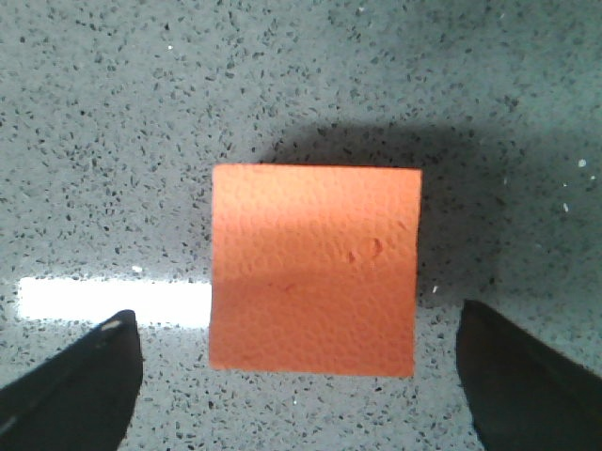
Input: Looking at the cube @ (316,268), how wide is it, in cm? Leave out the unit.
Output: 5.9
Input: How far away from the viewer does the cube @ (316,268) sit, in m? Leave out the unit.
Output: 0.133
